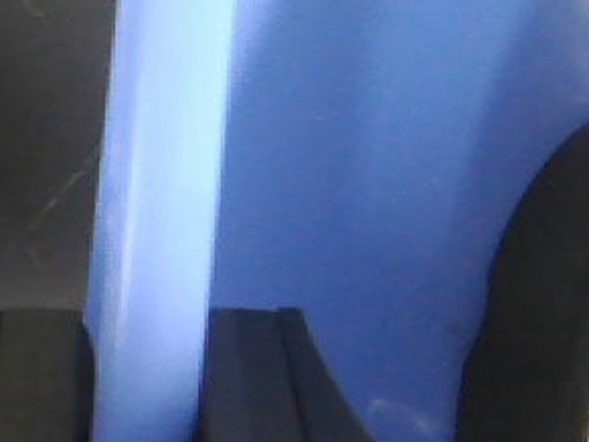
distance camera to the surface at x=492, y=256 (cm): 19
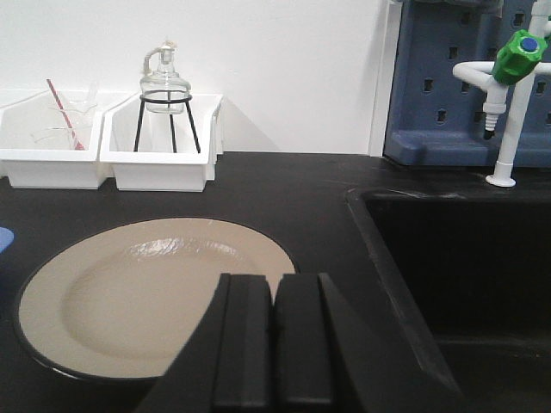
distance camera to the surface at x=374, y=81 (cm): 80
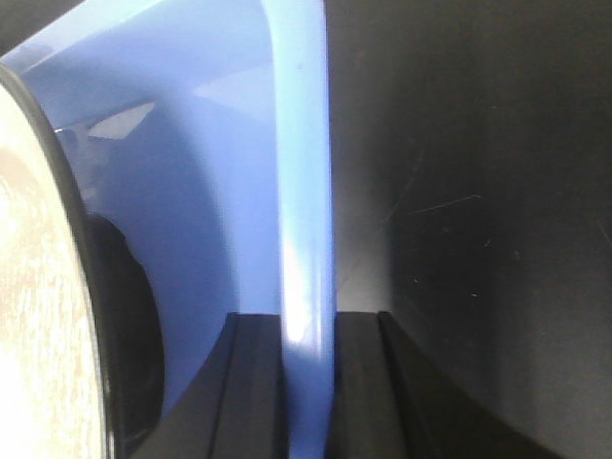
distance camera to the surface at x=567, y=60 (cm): 25
